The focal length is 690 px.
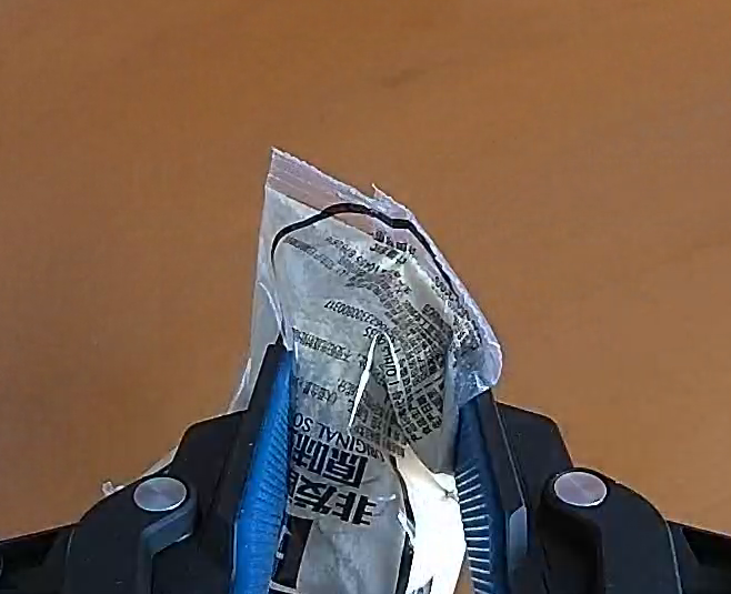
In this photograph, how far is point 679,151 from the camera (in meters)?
0.182

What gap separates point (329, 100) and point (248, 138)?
3.2 cm

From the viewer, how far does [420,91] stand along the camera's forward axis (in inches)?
8.50

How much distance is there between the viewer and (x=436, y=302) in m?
0.109

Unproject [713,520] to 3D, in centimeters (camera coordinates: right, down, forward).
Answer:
(9.0, 6.2, 15.7)

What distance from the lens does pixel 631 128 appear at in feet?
0.619

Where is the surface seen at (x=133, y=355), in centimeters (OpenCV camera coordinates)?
(-8.0, 2.2, 22.8)

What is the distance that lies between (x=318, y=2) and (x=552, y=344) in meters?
0.153

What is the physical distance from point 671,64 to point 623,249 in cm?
6.3

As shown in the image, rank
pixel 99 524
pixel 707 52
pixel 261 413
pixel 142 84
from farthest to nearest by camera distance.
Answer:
1. pixel 142 84
2. pixel 707 52
3. pixel 261 413
4. pixel 99 524

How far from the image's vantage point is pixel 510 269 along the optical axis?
0.192 m

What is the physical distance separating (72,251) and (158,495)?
0.643 feet

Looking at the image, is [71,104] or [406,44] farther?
[71,104]

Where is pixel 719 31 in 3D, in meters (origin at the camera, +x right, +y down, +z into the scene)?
(0.114, -0.081, 0.185)

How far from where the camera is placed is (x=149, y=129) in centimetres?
25.2

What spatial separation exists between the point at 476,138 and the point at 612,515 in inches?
5.93

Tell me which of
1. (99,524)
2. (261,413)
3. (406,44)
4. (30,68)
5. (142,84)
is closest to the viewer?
(99,524)

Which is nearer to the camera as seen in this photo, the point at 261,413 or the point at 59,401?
the point at 261,413

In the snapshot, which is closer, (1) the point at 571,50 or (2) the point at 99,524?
(2) the point at 99,524

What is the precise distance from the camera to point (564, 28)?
0.668 feet

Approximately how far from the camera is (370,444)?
0.355 ft

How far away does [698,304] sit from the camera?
0.562 ft

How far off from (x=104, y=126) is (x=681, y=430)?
0.239 m
